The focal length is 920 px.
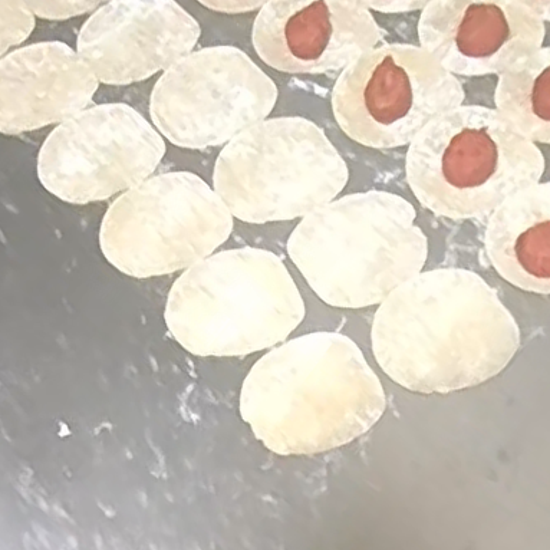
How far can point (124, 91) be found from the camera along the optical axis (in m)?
0.639

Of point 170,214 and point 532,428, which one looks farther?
point 170,214

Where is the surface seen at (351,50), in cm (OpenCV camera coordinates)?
(5.3, -15.6, 65.5)

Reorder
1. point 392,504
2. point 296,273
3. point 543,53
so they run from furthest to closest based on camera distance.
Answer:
point 543,53
point 296,273
point 392,504

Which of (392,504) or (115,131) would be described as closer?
(392,504)

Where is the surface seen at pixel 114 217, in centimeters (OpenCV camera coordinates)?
(-10.4, -3.7, 59.3)

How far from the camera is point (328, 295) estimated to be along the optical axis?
1.866 ft

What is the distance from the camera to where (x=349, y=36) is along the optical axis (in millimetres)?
660

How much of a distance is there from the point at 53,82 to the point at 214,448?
0.943 feet

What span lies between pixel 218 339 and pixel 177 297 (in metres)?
0.039

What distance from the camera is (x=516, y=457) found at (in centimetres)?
52.1

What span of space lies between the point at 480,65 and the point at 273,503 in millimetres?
335

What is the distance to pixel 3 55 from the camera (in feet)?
2.135

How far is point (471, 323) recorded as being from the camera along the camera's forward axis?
557 mm

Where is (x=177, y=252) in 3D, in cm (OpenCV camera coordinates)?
(-6.2, -1.4, 58.0)

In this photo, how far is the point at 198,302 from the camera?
566 mm

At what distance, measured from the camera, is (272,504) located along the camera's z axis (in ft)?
1.665

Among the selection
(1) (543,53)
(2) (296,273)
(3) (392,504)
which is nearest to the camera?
(3) (392,504)

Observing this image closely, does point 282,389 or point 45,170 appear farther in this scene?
point 45,170

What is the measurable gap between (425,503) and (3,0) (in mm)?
457

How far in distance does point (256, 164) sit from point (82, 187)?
0.115 meters

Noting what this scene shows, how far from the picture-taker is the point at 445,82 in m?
0.642

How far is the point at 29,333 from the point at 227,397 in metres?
0.127
